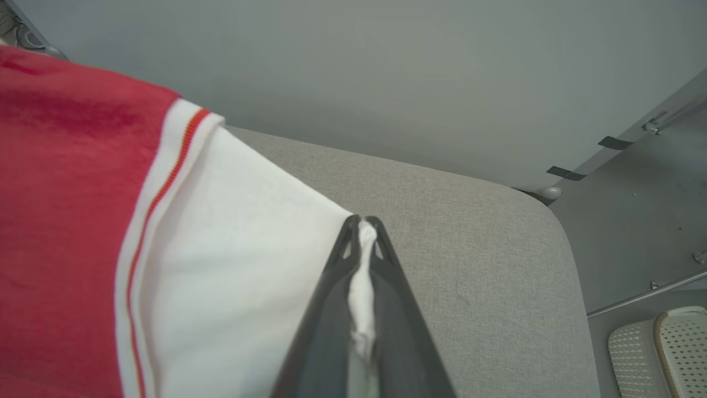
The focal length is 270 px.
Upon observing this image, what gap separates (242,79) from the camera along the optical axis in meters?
0.501

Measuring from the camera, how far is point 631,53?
1.008 ft

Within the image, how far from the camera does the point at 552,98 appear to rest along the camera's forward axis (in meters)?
0.383

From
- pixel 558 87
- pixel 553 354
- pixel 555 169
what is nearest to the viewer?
pixel 553 354

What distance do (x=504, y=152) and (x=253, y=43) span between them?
0.475 metres

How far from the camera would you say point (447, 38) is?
35.3cm

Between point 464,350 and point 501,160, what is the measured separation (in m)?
0.377

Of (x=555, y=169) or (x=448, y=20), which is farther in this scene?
(x=555, y=169)

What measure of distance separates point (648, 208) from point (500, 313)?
111.7 centimetres

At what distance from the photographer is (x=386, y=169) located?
1.218ft

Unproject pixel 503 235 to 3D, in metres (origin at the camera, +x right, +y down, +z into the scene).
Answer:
(0.188, 0.046, 0.336)

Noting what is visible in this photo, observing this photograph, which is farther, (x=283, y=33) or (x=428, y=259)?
(x=283, y=33)

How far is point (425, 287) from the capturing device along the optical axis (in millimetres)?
284

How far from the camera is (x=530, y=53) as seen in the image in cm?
34.1

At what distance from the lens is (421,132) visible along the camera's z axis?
1.652ft

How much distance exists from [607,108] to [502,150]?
0.506 ft

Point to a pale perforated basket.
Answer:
(658, 349)

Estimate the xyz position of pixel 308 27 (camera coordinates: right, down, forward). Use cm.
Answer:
(-6.6, -25.1, 39.1)
